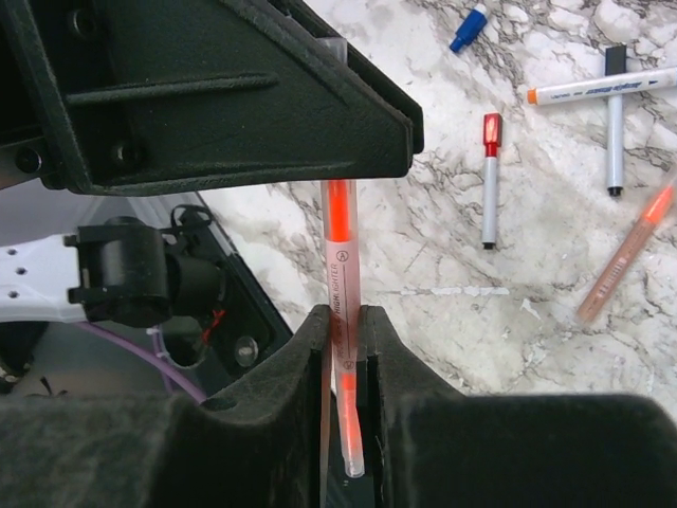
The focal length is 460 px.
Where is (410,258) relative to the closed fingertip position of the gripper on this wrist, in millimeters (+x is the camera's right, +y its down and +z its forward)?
(58, -15, 234)

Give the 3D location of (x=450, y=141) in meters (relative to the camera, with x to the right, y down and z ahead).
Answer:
(0.093, -0.094, 0.376)

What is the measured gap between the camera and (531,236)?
33.0 centimetres

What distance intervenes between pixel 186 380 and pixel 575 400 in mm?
525

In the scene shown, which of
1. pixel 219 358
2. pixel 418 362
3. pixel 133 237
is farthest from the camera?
pixel 219 358

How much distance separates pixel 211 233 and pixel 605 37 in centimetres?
41.3

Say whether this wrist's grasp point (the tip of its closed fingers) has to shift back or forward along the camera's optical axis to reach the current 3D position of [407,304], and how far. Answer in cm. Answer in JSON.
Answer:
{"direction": "forward", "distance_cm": 23.0}

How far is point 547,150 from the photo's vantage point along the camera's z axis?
331 mm

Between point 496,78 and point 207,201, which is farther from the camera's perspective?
point 207,201

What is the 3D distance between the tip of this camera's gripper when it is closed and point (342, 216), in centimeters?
3.4

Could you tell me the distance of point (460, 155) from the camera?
14.52 inches

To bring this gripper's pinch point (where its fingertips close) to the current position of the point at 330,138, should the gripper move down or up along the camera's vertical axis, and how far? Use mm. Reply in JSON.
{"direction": "up", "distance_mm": 47}

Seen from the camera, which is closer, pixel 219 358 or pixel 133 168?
pixel 133 168

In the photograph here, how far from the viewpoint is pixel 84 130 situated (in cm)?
11.3

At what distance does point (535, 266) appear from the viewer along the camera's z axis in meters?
0.325

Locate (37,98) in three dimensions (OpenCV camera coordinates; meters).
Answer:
(-0.070, -0.036, 0.112)

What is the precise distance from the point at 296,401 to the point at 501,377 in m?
0.291

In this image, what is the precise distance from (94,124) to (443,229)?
29.3cm

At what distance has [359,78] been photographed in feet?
0.353

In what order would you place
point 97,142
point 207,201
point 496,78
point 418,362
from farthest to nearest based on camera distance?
point 207,201 → point 496,78 → point 97,142 → point 418,362

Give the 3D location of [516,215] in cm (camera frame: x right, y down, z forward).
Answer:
(13.5, -2.9, 33.8)

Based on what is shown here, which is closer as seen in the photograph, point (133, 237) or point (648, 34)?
point (648, 34)

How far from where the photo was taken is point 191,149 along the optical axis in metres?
0.122

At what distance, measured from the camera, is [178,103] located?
117 millimetres

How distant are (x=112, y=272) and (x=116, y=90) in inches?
12.18

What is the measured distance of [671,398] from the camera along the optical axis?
0.269m

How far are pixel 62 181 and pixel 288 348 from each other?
0.245 ft
